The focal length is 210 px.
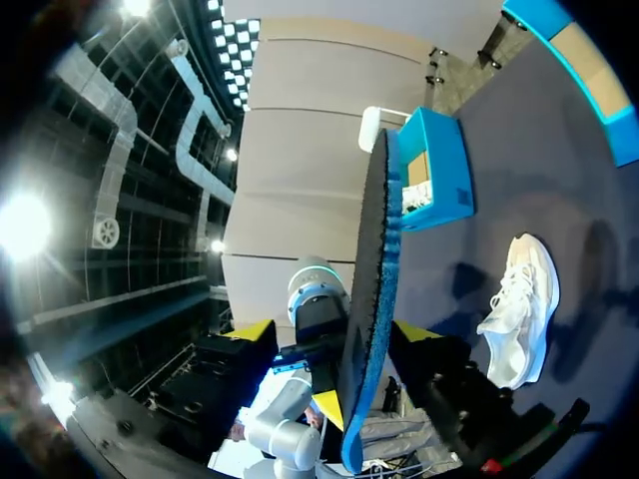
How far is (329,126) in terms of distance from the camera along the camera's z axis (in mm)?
1776

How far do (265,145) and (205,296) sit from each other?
575.1 centimetres

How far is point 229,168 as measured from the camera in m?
5.672

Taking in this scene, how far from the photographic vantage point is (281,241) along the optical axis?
1.747 meters

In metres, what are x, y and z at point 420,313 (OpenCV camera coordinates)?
(0.310, 0.244, 0.677)

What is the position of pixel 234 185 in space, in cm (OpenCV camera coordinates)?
(-313.4, -190.3, 590.9)

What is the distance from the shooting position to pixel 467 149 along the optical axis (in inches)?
17.82

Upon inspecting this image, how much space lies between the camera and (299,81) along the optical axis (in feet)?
5.044

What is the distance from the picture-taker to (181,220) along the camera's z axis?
15.261 feet

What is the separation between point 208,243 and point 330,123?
18.924 feet

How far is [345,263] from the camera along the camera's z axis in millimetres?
1773

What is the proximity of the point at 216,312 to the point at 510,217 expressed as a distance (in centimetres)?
758.9

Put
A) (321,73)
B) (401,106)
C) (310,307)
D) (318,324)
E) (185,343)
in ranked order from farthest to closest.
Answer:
(185,343)
(401,106)
(321,73)
(310,307)
(318,324)

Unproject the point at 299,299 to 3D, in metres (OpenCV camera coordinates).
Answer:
(-0.049, 0.077, 0.287)

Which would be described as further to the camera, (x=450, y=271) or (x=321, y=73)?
(x=321, y=73)

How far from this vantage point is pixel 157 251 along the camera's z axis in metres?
3.892

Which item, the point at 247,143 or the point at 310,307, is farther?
the point at 247,143

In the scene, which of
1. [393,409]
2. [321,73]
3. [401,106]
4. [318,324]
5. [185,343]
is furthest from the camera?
[185,343]

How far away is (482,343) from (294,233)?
1615 mm

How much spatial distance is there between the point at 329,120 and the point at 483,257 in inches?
73.50

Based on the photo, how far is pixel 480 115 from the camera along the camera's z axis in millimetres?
375

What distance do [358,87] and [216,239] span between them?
594.0 centimetres

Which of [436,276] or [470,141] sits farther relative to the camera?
[436,276]
